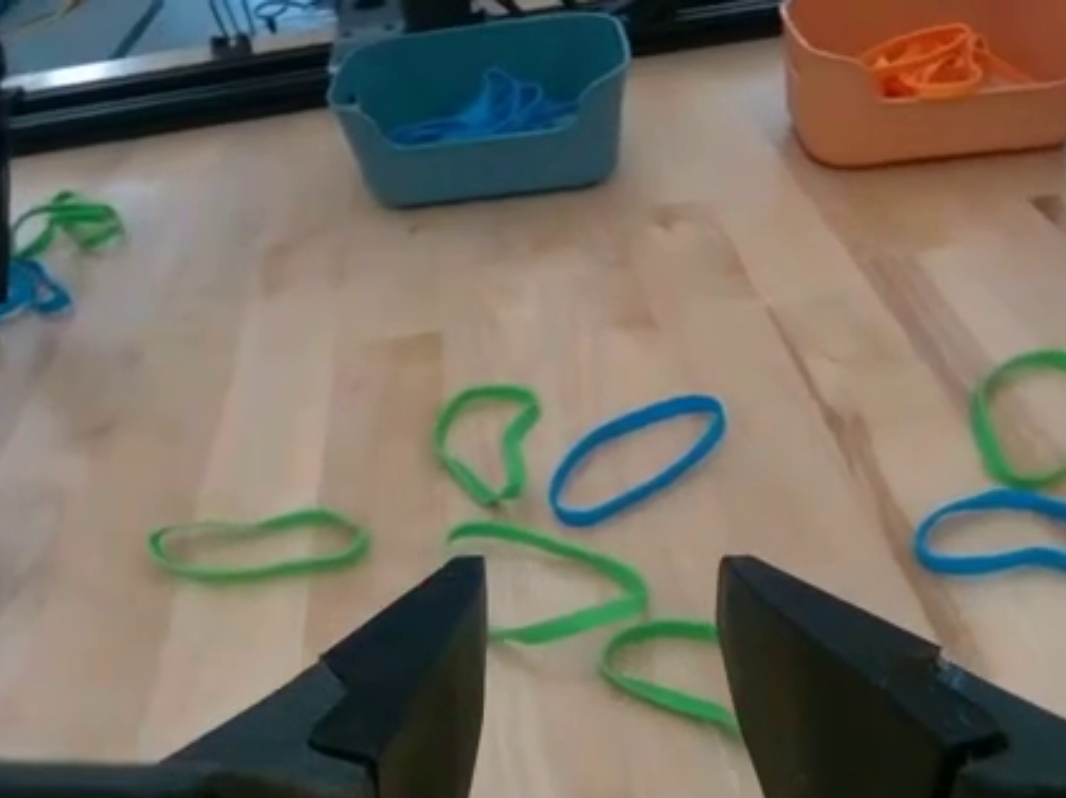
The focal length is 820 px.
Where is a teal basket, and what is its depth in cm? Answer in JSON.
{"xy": [408, 79], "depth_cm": 48.1}
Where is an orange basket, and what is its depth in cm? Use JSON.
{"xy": [925, 77], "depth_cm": 40.3}
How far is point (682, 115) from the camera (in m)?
0.49
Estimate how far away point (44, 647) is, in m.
0.27
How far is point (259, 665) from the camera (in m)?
0.25
